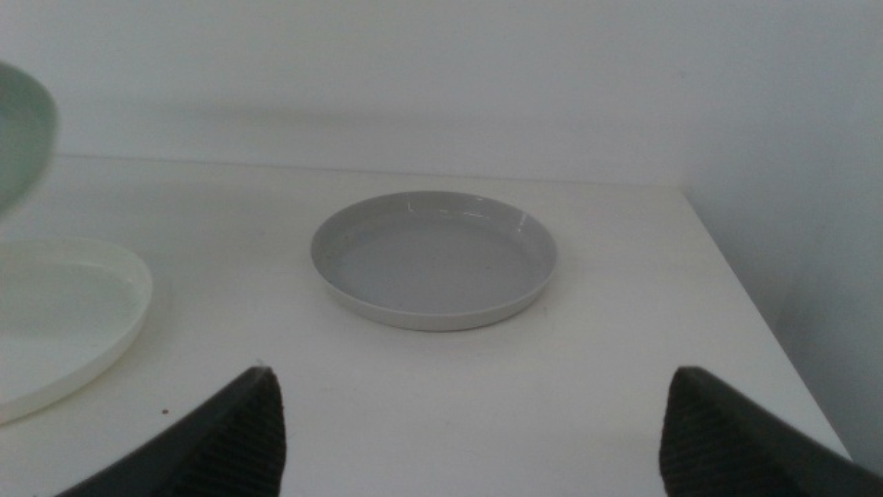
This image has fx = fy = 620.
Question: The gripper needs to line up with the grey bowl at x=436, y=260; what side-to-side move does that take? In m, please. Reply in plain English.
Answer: Roughly 0.010 m to the left.

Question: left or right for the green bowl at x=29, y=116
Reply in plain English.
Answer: For the green bowl at x=29, y=116, it's left.

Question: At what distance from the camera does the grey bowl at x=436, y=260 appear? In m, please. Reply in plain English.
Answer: It's about 0.477 m away.

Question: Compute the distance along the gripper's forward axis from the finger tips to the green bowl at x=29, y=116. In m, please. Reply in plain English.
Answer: Approx. 0.267 m.

